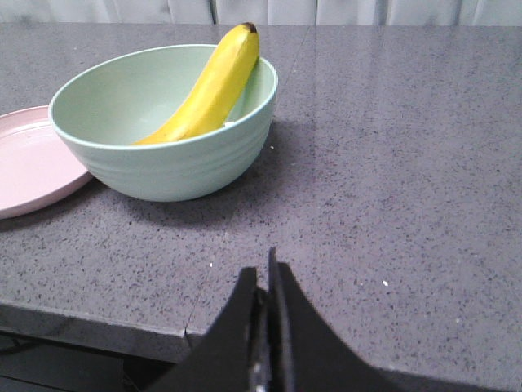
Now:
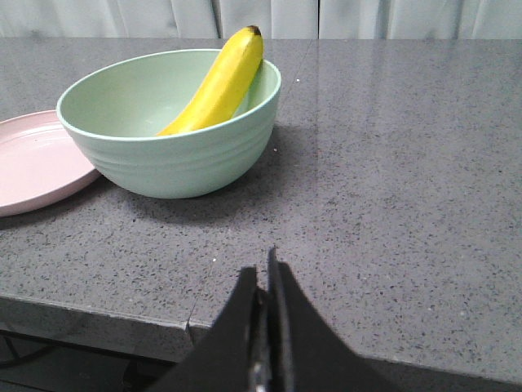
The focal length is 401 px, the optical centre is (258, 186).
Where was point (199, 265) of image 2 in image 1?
[196, 270]
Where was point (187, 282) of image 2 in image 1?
[184, 289]
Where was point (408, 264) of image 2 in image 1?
[404, 269]
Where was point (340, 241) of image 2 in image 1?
[337, 245]
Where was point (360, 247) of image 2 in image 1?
[357, 251]
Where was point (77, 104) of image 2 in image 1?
[69, 106]
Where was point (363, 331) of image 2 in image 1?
[359, 339]
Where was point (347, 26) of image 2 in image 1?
[346, 12]
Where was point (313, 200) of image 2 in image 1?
[310, 201]
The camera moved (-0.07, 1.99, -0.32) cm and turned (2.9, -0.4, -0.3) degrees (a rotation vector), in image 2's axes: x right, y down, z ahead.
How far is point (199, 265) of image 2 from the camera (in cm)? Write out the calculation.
Match in image 1: (196, 270)
Lens distortion: small
With the camera's turn undone = (196, 270) rotated by (-2.9, 0.4, 0.3) degrees = (198, 291)
Disparity in y = 291 - 265 = 26 px
Pixels from centre = 291 - 186 = 105 px
Depth = (focal length × move down - pixels from centre × move ahead) / disparity = (401 × 1.99 - 105 × (-0.32)) / 26 = (797.99 - (-33.6)) / 26 = 831.59 / 26 = 32.0 cm
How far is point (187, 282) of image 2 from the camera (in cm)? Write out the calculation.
Match in image 1: (184, 289)
Lens distortion: small
With the camera's turn undone = (184, 289) rotated by (-2.9, 0.4, 0.3) degrees = (185, 310)
Disparity in y = 310 - 282 = 28 px
Pixels from centre = 310 - 186 = 124 px
Depth = (focal length × move down - pixels from centre × move ahead) / disparity = (401 × 1.99 - 124 × (-0.32)) / 28 = (797.99 - (-39.68)) / 28 = 837.67 / 28 = 29.9 cm
